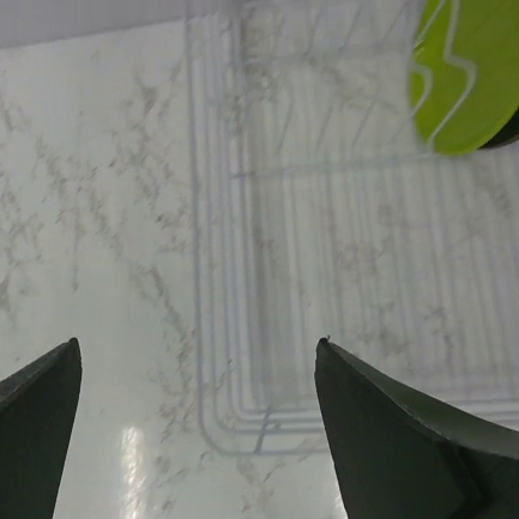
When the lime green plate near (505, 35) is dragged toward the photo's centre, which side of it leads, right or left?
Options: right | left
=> left
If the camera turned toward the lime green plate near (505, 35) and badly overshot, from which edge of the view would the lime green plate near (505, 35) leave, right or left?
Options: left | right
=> left
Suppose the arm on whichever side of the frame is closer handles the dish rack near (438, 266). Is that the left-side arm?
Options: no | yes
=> no
